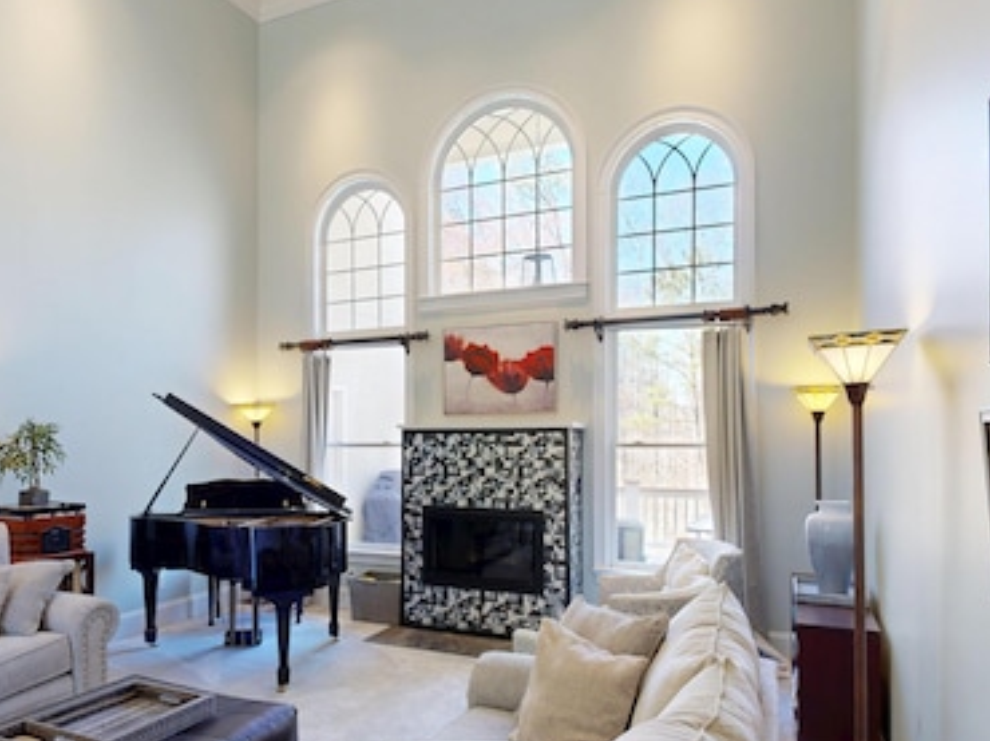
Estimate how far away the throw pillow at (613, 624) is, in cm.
251.6
